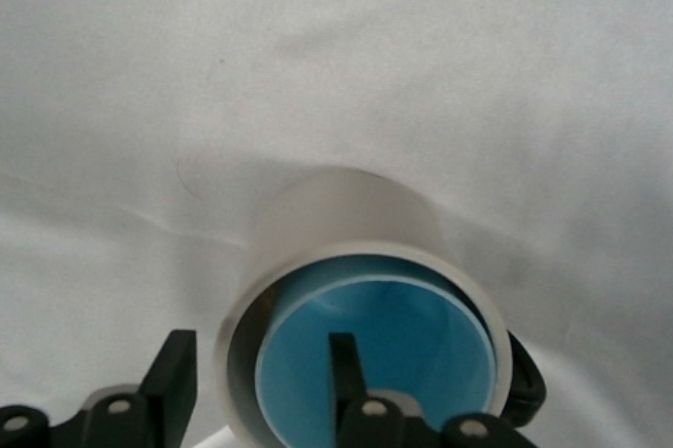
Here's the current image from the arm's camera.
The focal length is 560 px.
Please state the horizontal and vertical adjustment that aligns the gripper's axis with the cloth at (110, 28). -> 2.6 inches to the left, then 4.5 inches up
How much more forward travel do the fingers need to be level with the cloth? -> 2.9 inches
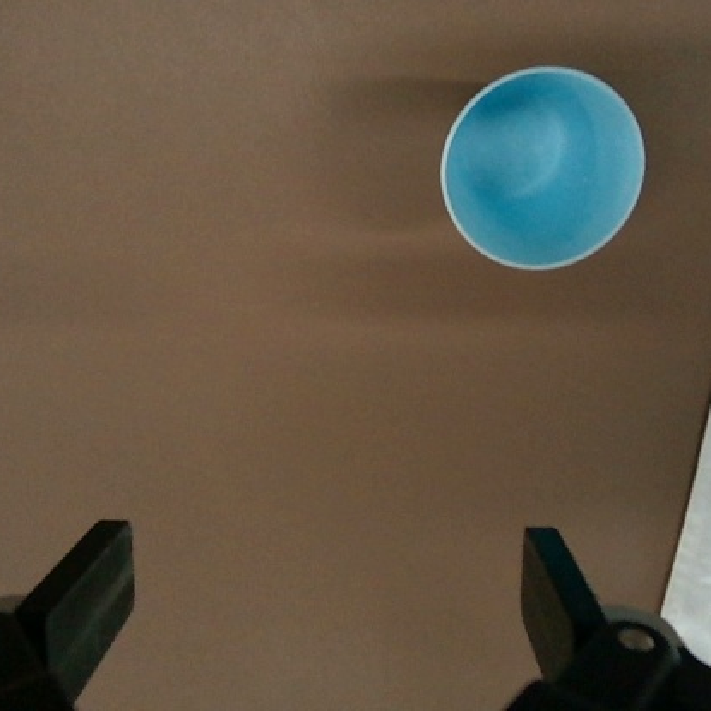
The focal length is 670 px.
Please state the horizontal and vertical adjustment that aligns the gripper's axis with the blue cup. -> 3.8 inches to the right, then 4.7 inches up
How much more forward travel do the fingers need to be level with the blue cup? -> 7.0 inches
